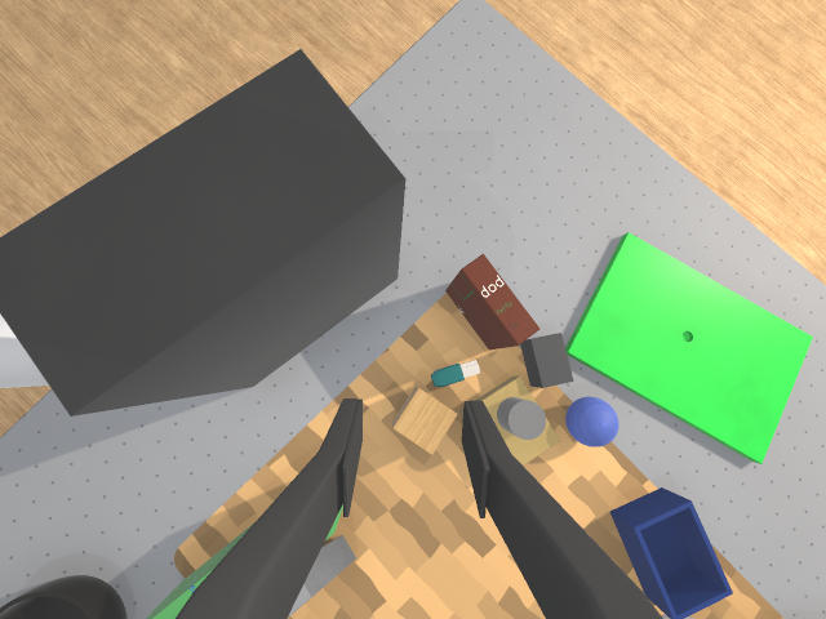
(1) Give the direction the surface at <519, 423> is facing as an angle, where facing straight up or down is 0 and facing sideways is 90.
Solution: approx. 0 deg
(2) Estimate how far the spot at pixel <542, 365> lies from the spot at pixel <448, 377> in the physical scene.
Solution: approx. 0.077 m
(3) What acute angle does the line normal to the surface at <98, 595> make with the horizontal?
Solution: approx. 6 deg
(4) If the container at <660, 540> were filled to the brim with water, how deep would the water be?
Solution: approx. 0.030 m
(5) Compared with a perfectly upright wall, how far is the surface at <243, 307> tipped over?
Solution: approx. 0 deg
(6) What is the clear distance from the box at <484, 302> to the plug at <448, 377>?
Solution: approx. 0.016 m
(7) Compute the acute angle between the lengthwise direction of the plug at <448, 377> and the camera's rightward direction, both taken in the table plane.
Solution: approx. 17 deg
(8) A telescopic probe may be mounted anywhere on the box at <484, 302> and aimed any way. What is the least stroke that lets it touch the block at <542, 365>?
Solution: approx. 0.012 m
